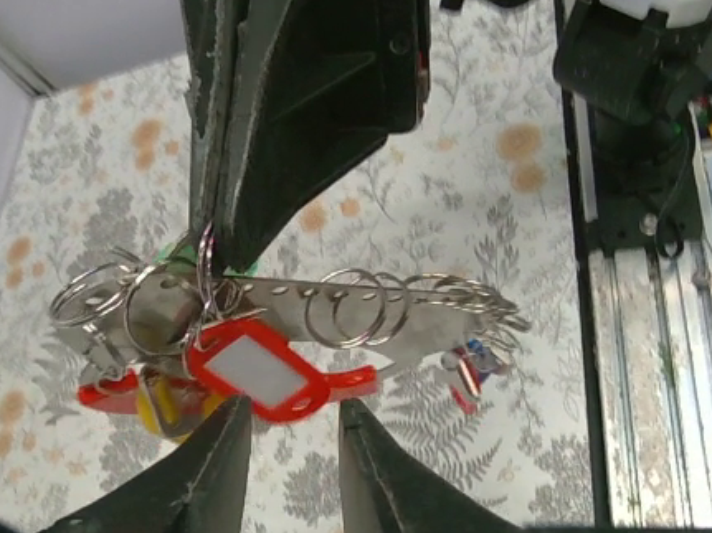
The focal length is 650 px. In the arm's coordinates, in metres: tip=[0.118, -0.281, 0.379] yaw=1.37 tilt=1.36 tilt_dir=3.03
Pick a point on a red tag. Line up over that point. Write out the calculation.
Red tag: pixel (248, 358)
Going straight down, the gripper lands at: (297, 420)
Error right in the image ≈ -0.005 m
Error up in the image ≈ 0.011 m
Image right, in the arm's axes = (cos(yaw), sin(yaw)) = (cos(1.37), sin(1.37)) = (0.199, 0.980)
Image up, in the arm's axes = (-sin(yaw), cos(yaw)) = (-0.980, 0.199)
Move = error right * image right + error up * image up = -0.005 * (0.199, 0.980) + 0.011 * (-0.980, 0.199) = (-0.012, -0.003) m
Target = tip + move = (0.118, -0.281) + (-0.012, -0.003) = (0.106, -0.284) m
Length of the move = sqrt((-0.012)^2 + (-0.003)^2) = 0.012 m
Lined up before moving (within 0.02 m)? 0.012 < 0.02, so yes
